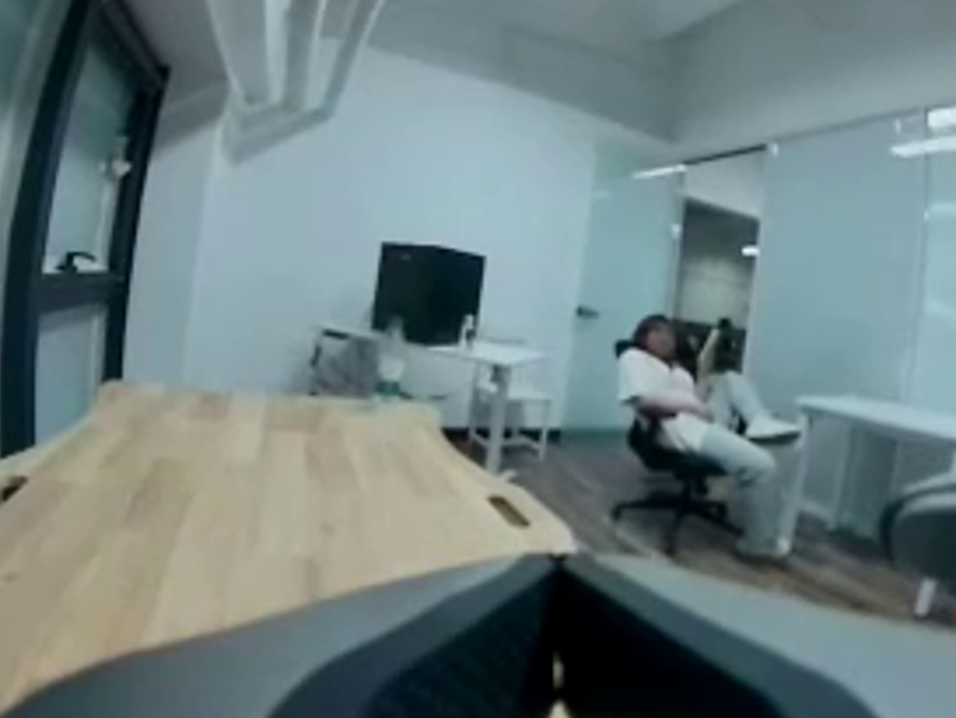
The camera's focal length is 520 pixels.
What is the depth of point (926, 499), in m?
0.142
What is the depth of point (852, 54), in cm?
293.4
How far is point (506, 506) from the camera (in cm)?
76.0
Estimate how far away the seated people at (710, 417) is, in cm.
260.4
